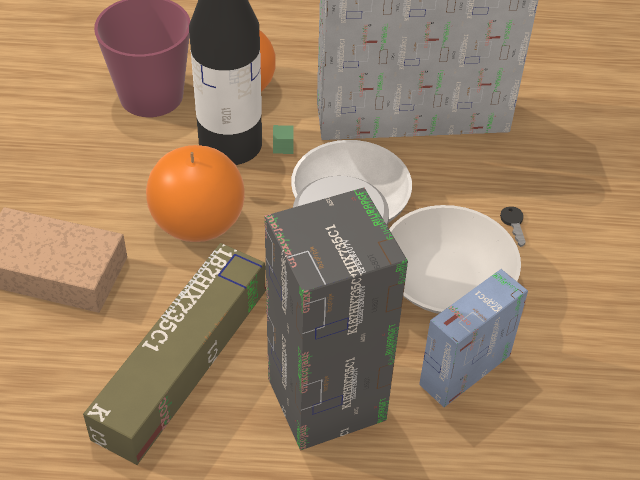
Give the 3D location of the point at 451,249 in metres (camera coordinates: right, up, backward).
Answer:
(0.114, -0.008, -0.943)

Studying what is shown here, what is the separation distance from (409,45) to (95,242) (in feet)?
1.053

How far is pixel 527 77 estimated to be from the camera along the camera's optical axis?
109.9cm

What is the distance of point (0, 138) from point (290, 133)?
0.901 ft

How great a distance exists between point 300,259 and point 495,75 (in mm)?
385

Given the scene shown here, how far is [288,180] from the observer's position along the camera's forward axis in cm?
99.8

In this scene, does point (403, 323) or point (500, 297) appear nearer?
point (500, 297)

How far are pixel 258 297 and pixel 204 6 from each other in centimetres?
24.4

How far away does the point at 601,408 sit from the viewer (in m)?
0.847

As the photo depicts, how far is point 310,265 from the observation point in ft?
2.236

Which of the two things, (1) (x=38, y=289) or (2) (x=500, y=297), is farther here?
(1) (x=38, y=289)

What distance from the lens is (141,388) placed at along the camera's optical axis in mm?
802

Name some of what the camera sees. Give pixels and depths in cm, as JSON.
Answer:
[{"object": "key", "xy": [514, 222], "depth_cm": 96.6}, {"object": "block", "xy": [283, 139], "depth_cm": 100.6}]

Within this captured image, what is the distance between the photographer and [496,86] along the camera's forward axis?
0.999 m

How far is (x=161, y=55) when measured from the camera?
980 mm

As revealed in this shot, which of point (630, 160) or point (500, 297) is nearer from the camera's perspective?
point (500, 297)

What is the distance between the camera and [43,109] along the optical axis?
105.2 centimetres

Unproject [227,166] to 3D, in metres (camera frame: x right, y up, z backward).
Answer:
(-0.078, 0.062, -0.912)
